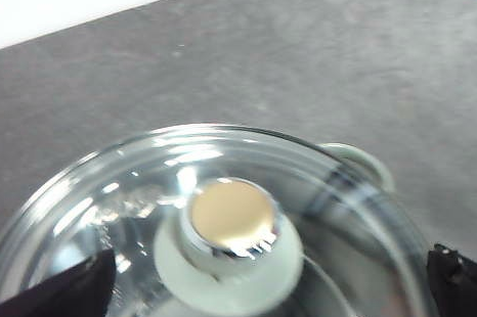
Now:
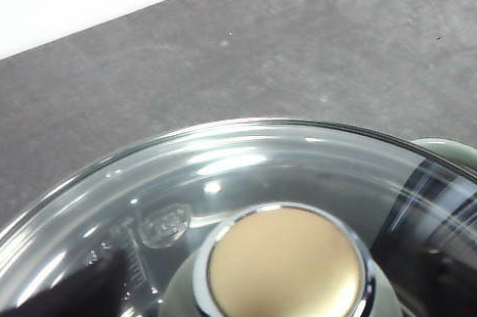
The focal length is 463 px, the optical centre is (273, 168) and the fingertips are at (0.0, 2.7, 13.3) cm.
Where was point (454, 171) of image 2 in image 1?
[346, 166]
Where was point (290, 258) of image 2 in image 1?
[235, 207]
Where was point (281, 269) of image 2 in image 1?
[230, 213]
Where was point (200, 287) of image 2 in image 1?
[185, 221]
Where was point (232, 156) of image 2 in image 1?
[193, 151]
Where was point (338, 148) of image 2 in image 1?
[269, 148]
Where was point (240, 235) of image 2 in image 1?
[208, 194]
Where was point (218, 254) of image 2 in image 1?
[196, 203]
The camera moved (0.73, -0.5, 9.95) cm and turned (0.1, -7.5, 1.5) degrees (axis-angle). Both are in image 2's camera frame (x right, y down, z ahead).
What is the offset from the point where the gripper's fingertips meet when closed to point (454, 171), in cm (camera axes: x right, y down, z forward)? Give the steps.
Match in image 1: (346, 166)
Lens distortion: small
Without the rotation = (346, 166) rotated by (-0.1, 7.5, -1.5) degrees = (410, 164)
Shift in x = 410 - 454 = -44 px
Pixels from centre = 410 - 273 = 137 px
Depth = (focal length * move right - pixels from centre * move ahead) / shift = (463 * 0.73 - 137 * 9.95) / (-44) = (337.99 - 1363.15) / (-44) = -1025.16 / (-44) = 23.3 cm
Right of the camera = (x - centre x) * depth / focal length = (454 - 273) * 23.3 / 463 = 9.1 cm
Down from the camera = (y - centre y) * depth / focal length = (171 - 168) * 23.3 / 463 = 0.2 cm
From the fingertips = (right, down, depth) - fingertips = (9.1, 0.2, 23.3) - (0.0, 2.7, 13.3) = (9.1, -2.5, 10.0) cm
Would the fingertips close on that exact spot? no
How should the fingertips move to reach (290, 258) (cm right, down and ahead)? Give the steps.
Match in image 1: (235, 207)
Lens distortion: small
Without the rotation = (235, 207) rotated by (-0.1, 7.5, -1.5) degrees = (297, 208)
Shift in y = 208 - 258 = -50 px
Pixels from centre = 208 - 168 = 40 px
Depth = (focal length * move down - pixels from centre * move ahead) / shift = (463 * (-0.5) - 40 * 9.95) / (-50) = (-231.5 - 398) / (-50) = -629.5 / (-50) = 12.6 cm
Right of the camera = (x - centre x) * depth / focal length = (290 - 273) * 12.6 / 463 = 0.5 cm
Down from the camera = (y - centre y) * depth / focal length = (258 - 168) * 12.6 / 463 = 2.4 cm
From the fingertips = (right, down, depth) - fingertips = (0.5, 2.4, 12.6) - (0.0, 2.7, 13.3) = (0.5, -0.3, -0.7) cm
Would the fingertips close on that exact spot? yes
